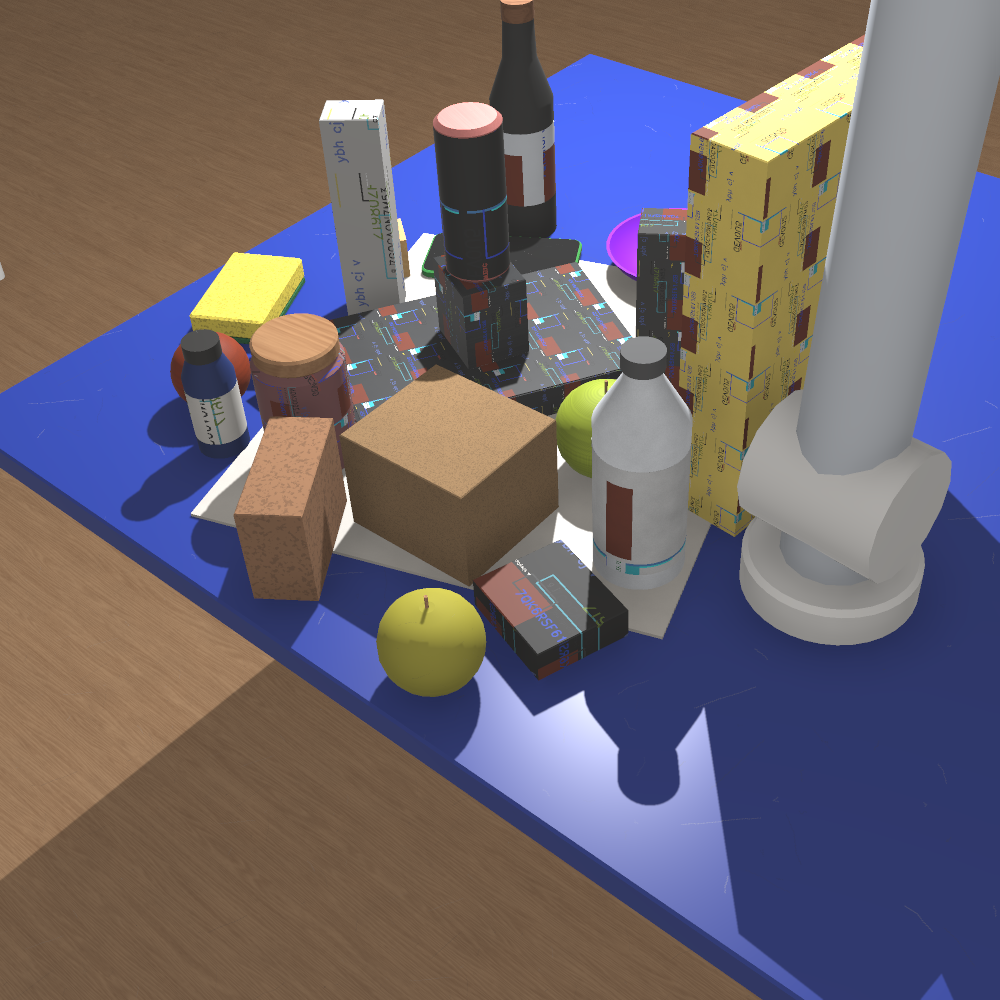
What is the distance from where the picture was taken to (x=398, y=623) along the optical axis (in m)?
0.878

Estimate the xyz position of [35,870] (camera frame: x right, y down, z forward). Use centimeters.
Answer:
(-58.6, 46.7, 170.9)

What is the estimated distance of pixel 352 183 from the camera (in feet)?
3.782

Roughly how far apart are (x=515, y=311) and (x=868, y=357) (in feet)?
1.238

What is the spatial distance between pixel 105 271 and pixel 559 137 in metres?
1.537

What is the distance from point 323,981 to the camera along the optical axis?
1577mm

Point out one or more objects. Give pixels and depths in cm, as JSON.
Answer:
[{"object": "sponge", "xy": [248, 294], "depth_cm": 124.1}]

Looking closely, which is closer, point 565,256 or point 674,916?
point 674,916

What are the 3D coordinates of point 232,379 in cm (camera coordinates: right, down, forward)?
(-21.1, -9.5, 107.0)

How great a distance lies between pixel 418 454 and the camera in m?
0.961

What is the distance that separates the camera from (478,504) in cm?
94.6

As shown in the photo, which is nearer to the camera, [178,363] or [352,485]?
[352,485]

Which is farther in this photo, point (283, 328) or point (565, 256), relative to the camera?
point (565, 256)

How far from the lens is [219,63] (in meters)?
3.477

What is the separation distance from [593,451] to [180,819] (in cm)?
106.1

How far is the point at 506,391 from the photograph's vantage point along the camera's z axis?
3.626 ft

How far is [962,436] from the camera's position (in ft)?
3.553

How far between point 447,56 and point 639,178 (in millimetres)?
2188
